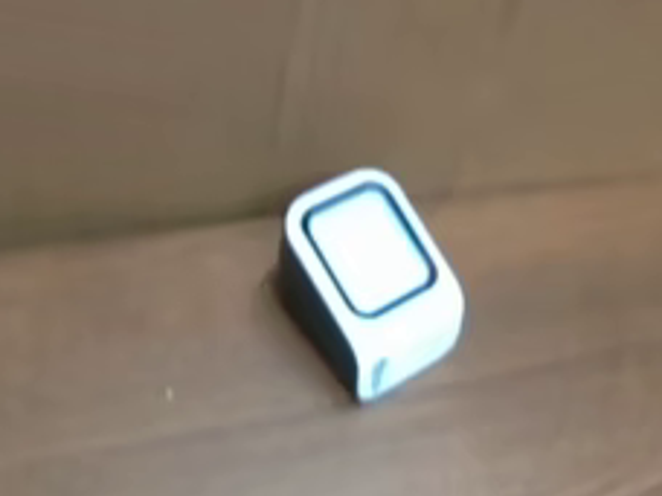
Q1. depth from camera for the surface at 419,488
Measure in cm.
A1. It's about 59.7 cm away.

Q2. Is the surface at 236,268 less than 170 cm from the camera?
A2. Yes.

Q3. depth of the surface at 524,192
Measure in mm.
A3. Around 773 mm.

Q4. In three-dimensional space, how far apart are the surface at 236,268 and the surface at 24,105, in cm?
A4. Around 18.5 cm, point to point.

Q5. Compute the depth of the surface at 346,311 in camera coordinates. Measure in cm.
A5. Maybe 59.2 cm.

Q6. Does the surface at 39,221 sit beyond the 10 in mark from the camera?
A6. Yes.

